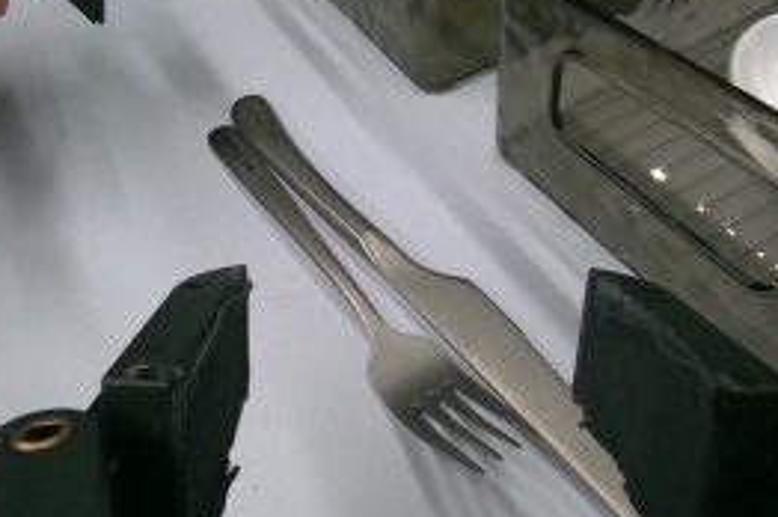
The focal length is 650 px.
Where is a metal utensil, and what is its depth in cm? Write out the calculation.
Position in the image: (467, 316)
Edges: (443, 337), (485, 295)
Apparent size = √((485 − 443)² + (337 − 295)²) = 59 px
Physical size ≈ 1.9 cm
Depth = focal length × physical size / apparent size = 650 × 1.9 / 59 = 20.9 cm
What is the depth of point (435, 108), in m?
0.268
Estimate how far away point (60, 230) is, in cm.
25.8
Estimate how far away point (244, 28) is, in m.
0.333
